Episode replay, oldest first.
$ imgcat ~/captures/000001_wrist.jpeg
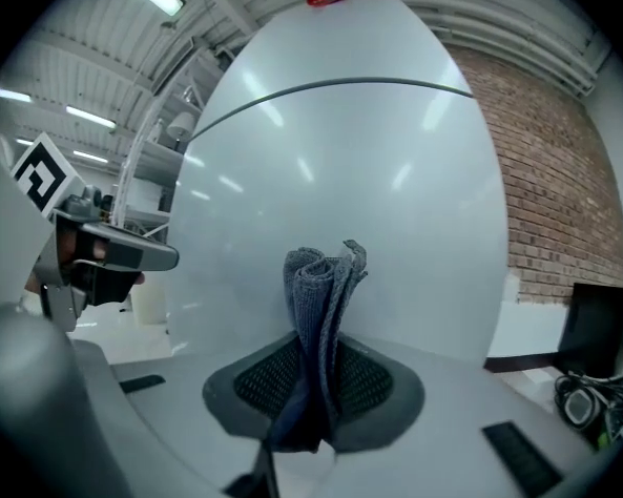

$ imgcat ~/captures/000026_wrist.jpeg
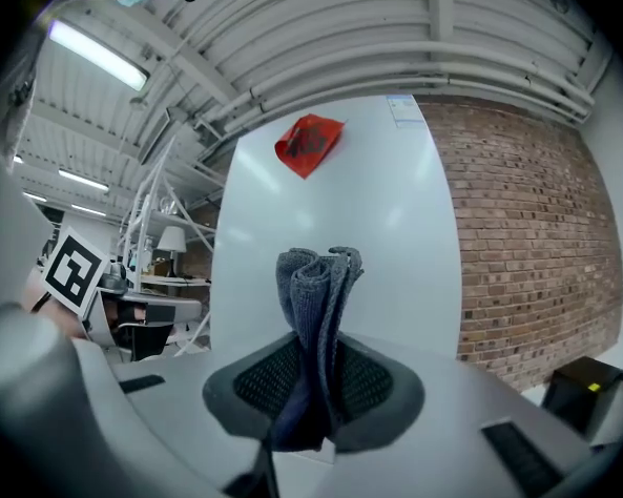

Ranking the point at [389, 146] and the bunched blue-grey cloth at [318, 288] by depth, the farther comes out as the point at [389, 146].
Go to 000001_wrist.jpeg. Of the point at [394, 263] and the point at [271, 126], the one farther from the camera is the point at [271, 126].
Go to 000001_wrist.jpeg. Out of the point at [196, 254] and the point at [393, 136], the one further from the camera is the point at [196, 254].
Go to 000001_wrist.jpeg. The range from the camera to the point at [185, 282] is 24.0 cm.
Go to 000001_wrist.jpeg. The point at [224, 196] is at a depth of 20.2 cm.
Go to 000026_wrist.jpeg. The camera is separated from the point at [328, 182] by 28.5 cm.
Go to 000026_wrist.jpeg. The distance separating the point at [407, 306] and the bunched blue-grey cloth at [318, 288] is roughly 19.9 cm.
